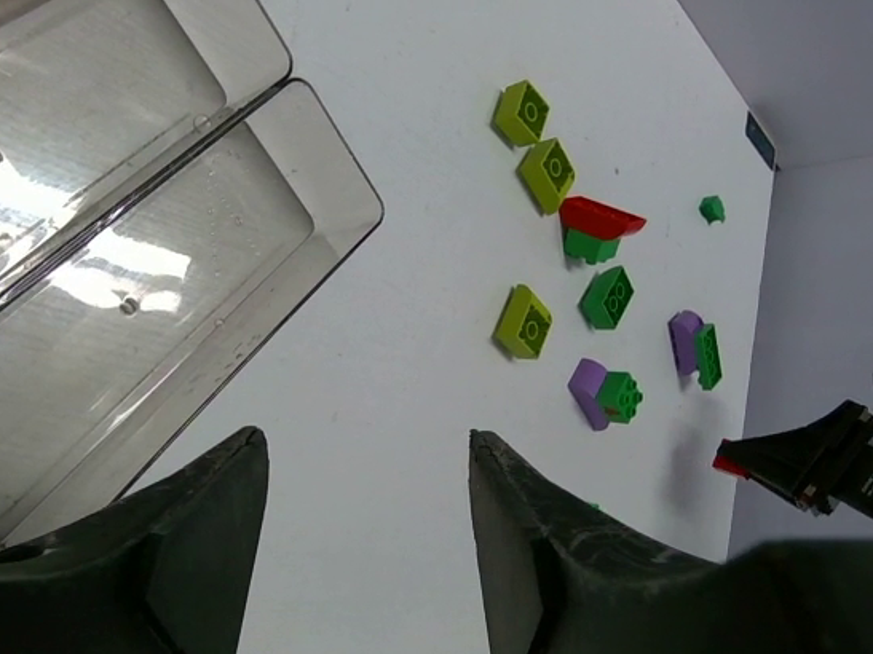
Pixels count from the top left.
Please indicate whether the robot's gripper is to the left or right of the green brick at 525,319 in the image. left
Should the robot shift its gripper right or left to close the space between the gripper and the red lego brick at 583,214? right
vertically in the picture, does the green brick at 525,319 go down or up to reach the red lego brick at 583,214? up
